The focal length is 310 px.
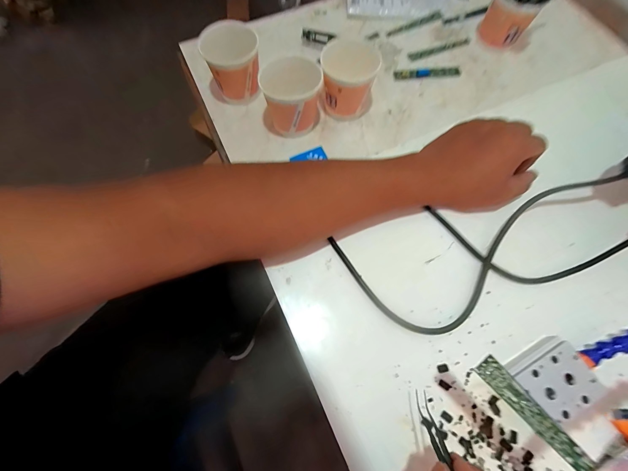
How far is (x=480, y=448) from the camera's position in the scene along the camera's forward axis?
26.4 cm

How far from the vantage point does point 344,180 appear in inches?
11.41

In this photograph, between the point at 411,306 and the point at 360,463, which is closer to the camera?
the point at 360,463

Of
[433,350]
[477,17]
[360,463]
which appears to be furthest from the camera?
[477,17]

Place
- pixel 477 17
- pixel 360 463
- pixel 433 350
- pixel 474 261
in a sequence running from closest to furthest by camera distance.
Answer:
pixel 360 463
pixel 433 350
pixel 474 261
pixel 477 17

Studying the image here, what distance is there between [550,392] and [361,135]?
1.070 ft

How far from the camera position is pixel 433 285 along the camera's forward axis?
31.5 cm

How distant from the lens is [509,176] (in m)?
0.316

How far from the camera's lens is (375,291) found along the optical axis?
0.315 m

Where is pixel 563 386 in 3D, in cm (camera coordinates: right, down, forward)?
(21.5, 13.0, 26.4)

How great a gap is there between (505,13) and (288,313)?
1.531 feet

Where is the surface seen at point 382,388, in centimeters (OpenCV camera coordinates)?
(6.3, 14.2, 28.2)

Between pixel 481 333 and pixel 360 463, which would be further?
pixel 481 333

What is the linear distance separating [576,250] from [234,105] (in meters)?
0.443

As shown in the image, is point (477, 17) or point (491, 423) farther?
point (477, 17)

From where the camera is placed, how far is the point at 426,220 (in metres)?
0.342

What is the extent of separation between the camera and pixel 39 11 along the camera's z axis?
1.389m

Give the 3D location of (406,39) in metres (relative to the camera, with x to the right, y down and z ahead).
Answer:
(0.138, -0.294, 0.459)

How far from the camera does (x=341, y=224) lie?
1.004ft

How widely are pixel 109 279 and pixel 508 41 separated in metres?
0.552

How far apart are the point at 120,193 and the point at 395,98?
1.167 ft

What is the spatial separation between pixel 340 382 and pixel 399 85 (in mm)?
386

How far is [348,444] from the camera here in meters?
0.268
